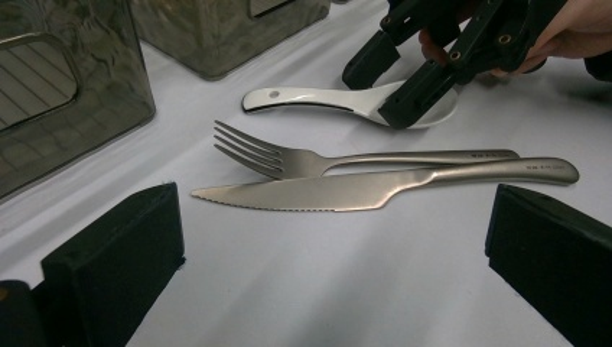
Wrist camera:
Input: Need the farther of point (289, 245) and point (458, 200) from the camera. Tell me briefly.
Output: I'd go with point (458, 200).
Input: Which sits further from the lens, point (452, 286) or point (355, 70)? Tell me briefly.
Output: Probably point (355, 70).
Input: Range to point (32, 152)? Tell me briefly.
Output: Depth: 5.4 inches.
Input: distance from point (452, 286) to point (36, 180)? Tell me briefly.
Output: Just about 7.9 inches.
